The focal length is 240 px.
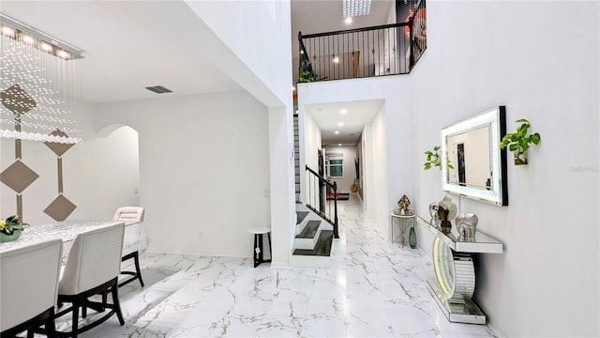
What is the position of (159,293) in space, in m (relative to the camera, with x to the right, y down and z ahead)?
(-1.76, 1.56, 3.07)

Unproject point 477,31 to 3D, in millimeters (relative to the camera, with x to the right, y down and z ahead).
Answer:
(1684, -1302, 2320)

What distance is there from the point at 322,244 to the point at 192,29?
3.66m

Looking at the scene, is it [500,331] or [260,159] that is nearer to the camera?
[500,331]

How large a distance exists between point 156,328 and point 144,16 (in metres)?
2.86

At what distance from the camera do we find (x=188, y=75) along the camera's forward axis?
3.52 meters

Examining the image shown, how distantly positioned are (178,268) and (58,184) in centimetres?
266

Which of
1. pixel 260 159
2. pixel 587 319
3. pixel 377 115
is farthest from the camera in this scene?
pixel 377 115

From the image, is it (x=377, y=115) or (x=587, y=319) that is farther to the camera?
(x=377, y=115)

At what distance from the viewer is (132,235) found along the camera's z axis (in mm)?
3182

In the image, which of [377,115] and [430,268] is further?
[377,115]

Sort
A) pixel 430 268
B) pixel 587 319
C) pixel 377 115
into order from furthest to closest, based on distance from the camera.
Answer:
pixel 377 115 > pixel 430 268 > pixel 587 319

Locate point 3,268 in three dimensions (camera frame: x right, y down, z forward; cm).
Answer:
(-183, 61, 151)

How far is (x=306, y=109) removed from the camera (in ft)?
17.4

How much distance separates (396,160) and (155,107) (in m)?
4.69

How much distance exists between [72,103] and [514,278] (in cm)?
668

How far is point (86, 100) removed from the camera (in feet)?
15.3

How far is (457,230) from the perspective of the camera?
2.32 meters

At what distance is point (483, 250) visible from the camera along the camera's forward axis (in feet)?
6.79

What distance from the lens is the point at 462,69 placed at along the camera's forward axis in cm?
263

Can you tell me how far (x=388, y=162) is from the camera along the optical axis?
4758mm

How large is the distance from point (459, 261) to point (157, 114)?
5173 mm

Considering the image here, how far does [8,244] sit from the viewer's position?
7.50 feet
